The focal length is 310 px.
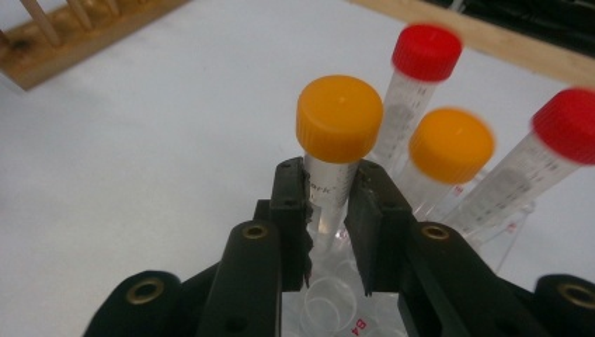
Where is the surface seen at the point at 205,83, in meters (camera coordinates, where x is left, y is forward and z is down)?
(0.080, 0.267, -0.074)

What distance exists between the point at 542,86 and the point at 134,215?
1.176 ft

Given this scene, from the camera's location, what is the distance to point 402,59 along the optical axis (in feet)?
0.335

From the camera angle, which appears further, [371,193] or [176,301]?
[371,193]

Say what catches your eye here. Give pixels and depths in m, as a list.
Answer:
- orange tube [334,149]: 0.060 m

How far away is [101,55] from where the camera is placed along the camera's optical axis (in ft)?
0.931

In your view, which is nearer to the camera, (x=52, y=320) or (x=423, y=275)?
(x=423, y=275)

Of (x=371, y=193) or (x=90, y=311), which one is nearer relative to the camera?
(x=371, y=193)

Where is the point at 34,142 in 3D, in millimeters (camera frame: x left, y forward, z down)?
(196, 226, -19)

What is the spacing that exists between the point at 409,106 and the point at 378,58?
20.1 centimetres

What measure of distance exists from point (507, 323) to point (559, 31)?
6.311ft

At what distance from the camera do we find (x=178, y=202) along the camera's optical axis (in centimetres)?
20.2

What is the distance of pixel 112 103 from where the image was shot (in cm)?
25.1

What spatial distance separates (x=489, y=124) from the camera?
0.824ft

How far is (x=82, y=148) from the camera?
22.4cm

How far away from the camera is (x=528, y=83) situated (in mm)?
281

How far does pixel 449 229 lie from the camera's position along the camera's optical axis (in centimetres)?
7.3

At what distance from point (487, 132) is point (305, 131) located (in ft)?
0.184
